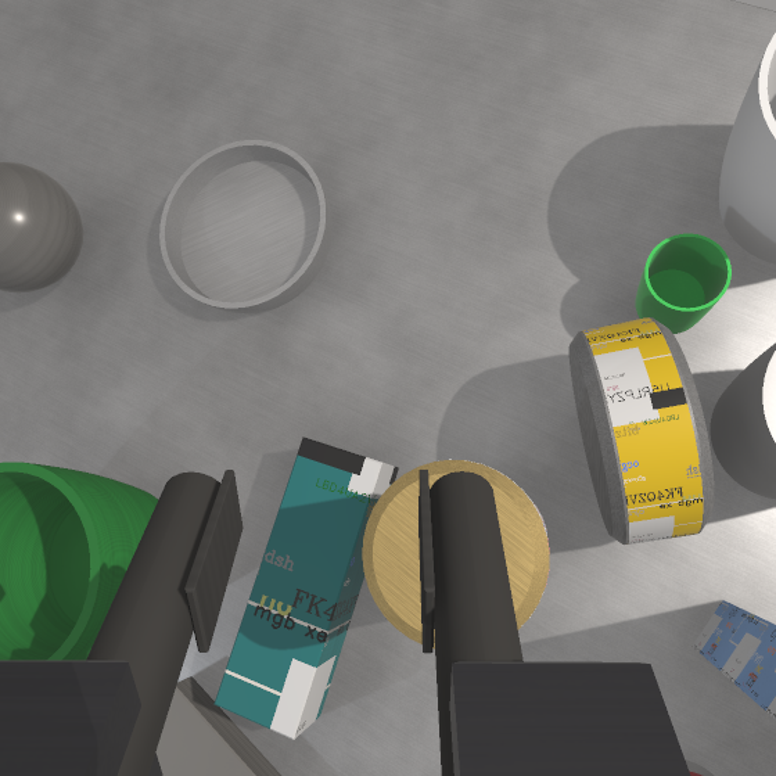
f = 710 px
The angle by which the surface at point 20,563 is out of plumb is 7°.
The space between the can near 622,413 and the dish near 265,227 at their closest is 13cm.
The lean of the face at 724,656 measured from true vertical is 0°.
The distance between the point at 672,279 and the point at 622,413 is 11cm.
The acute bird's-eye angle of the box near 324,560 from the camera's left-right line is 72°.
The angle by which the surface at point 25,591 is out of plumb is 7°.
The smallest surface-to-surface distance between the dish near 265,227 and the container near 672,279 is 15cm.
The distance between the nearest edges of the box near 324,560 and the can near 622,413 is 9cm.
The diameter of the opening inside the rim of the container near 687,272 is 3cm.
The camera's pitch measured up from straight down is 16°.
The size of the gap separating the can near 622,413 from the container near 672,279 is 1cm.
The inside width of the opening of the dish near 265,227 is 8cm.
